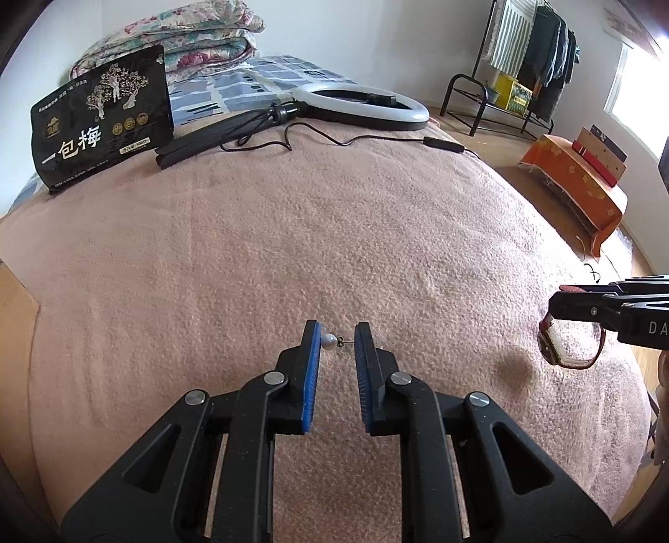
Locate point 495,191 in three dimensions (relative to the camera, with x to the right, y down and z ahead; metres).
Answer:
(0.212, -0.096, 0.284)

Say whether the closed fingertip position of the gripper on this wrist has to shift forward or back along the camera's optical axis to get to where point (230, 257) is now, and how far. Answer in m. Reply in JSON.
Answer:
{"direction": "forward", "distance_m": 0.042}

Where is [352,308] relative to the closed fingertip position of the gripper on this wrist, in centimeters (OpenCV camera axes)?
(1.1, -0.7, 2.8)

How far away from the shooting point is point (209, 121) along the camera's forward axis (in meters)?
0.318

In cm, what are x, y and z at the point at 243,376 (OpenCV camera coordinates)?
(-5.0, 6.2, 12.4)

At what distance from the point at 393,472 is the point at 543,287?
21.5 cm

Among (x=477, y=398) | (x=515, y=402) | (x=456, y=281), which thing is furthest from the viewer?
(x=456, y=281)

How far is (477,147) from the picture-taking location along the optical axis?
1.275 m

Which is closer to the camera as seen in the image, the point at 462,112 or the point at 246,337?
the point at 246,337

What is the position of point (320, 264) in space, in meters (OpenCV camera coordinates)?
(-0.011, 0.001, 0.177)

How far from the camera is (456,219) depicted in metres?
0.230

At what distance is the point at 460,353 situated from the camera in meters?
0.145

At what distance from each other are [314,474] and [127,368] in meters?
0.124

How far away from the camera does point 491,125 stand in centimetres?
170.5

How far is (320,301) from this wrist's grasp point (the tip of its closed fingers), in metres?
0.032

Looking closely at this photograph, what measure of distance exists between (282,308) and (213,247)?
73mm

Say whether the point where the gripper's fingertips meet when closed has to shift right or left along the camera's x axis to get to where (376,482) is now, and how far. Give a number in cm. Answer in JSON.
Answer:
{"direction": "right", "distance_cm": 2.1}

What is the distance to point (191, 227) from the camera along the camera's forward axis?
0.609 ft

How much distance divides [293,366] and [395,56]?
1883mm

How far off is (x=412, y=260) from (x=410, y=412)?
142mm

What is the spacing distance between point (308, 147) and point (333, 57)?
1397 mm

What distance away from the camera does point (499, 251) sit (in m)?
0.211

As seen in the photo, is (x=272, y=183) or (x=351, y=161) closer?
(x=272, y=183)

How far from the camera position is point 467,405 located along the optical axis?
0.200 ft

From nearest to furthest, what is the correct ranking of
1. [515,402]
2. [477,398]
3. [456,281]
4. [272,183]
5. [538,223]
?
[477,398], [515,402], [456,281], [272,183], [538,223]

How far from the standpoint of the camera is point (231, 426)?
0.171 feet

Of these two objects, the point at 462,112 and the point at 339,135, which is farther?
the point at 462,112
